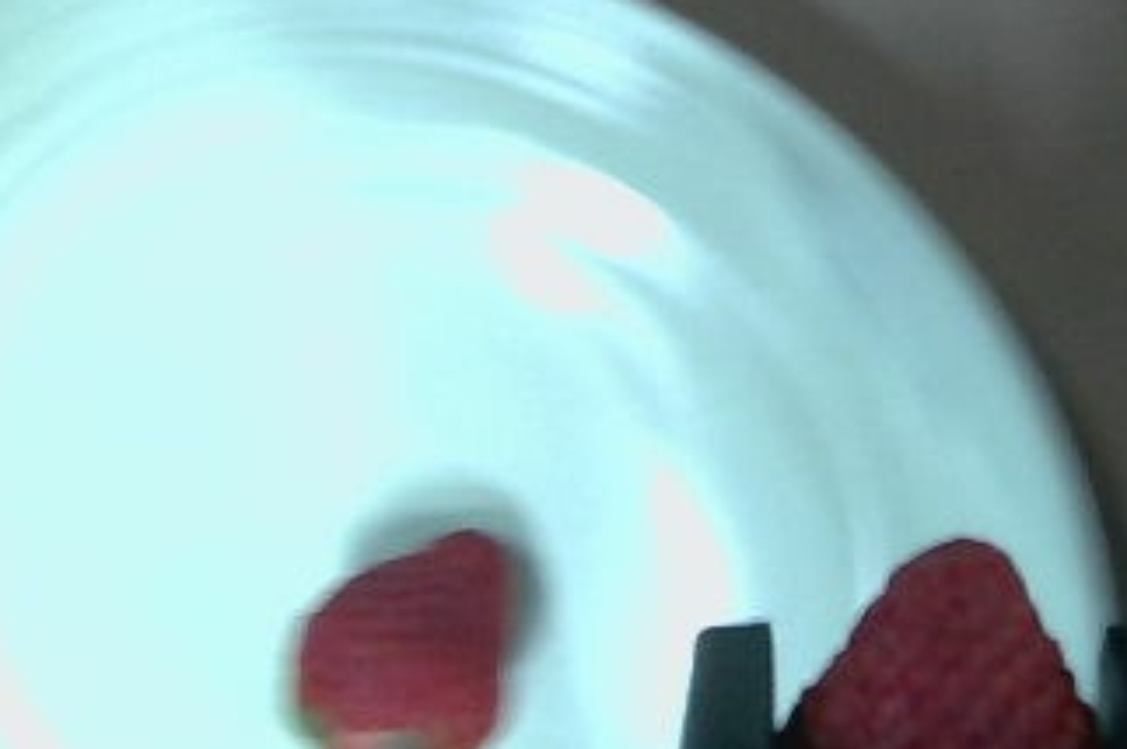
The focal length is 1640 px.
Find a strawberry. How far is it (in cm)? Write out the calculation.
Pixel: (400, 659)
Edge pixels: (302, 643), (503, 672)
Apparent span = √((503 - 302)² + (672 - 643)²) = 203 px
Actual span ≈ 2.8 cm
Distance = focal length × actual span / apparent span = 1640 × 2.8 / 203 = 22.6 cm
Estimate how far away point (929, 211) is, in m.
0.225
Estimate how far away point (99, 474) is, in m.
0.242
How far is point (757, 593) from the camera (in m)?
0.238
